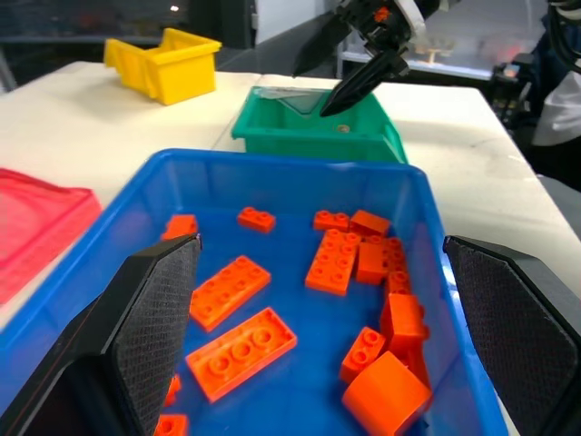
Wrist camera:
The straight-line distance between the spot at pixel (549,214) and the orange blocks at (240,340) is 35.1 centimeters.
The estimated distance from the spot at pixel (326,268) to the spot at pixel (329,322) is 4.3 centimeters.
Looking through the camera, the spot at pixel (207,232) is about 31.8 centimeters away.
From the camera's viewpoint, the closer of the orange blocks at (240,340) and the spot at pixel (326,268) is the orange blocks at (240,340).
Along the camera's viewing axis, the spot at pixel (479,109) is 60.2 centimeters out.
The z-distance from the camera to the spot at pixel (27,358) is 17.8 centimeters.
